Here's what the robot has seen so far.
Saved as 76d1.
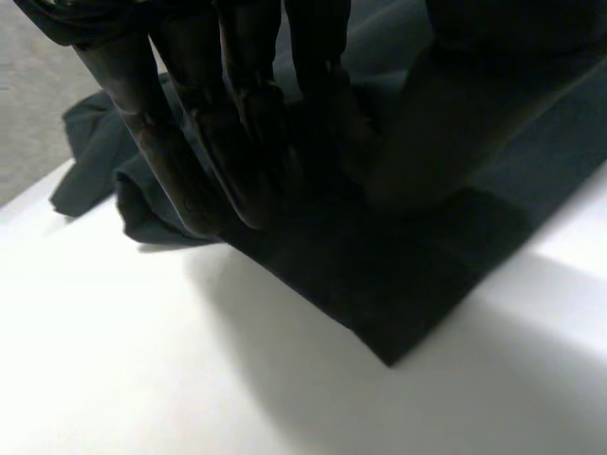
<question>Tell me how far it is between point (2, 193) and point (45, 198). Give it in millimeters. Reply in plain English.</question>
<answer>Around 198 mm.</answer>
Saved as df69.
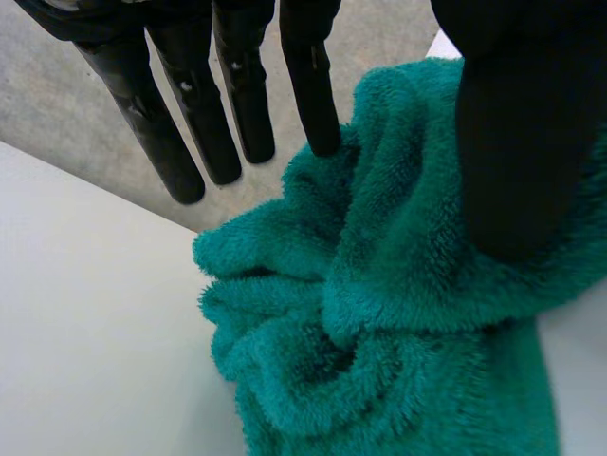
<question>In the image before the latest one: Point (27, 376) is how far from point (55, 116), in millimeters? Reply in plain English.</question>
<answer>535 mm</answer>
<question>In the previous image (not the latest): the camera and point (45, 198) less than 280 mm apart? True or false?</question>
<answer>false</answer>
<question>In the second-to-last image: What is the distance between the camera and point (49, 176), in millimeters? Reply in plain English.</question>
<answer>About 562 mm.</answer>
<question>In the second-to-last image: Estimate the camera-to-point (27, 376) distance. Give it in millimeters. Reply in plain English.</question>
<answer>Approximately 179 mm.</answer>
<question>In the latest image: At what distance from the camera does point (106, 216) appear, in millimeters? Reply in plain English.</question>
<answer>Around 392 mm.</answer>
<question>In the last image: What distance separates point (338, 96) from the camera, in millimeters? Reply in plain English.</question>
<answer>The depth is 445 mm.</answer>
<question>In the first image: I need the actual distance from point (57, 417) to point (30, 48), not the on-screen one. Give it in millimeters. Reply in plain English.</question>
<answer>About 598 mm.</answer>
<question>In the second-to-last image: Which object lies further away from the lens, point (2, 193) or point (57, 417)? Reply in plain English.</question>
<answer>Point (2, 193) lies farther out.</answer>
